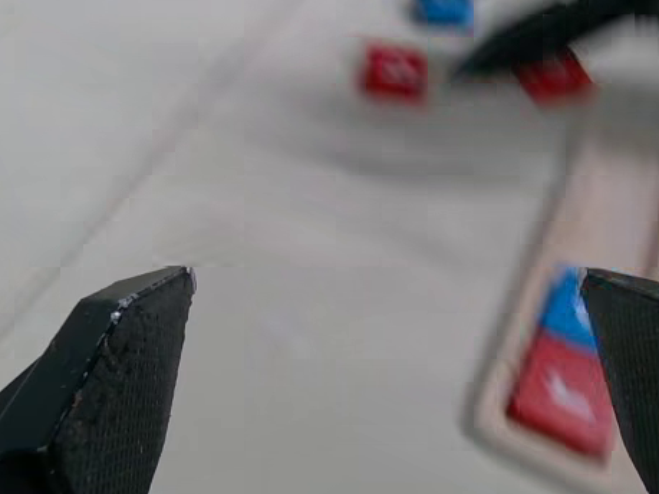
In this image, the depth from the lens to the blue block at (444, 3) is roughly 29 cm.
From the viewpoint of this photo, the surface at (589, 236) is 21 cm away.
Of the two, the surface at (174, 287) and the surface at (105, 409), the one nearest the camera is the surface at (105, 409).
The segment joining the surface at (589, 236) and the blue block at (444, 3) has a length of 15 cm.
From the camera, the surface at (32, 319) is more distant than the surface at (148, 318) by 10 cm.
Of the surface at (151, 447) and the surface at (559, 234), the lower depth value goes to the surface at (151, 447).
